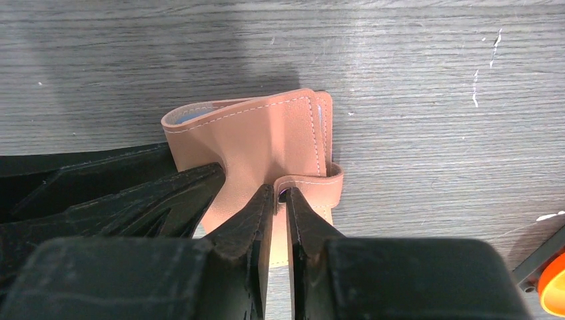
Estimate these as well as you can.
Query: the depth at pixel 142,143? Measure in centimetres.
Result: I'd estimate 15.0 centimetres.
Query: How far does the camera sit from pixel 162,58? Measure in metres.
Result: I'd say 0.128 metres.
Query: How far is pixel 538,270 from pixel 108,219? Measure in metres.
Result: That's roughly 0.297 metres.
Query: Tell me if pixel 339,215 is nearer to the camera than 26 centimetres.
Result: Yes
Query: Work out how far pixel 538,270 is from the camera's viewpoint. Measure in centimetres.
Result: Looks like 22.5 centimetres.
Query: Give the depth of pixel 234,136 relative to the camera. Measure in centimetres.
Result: Approximately 13.5 centimetres.
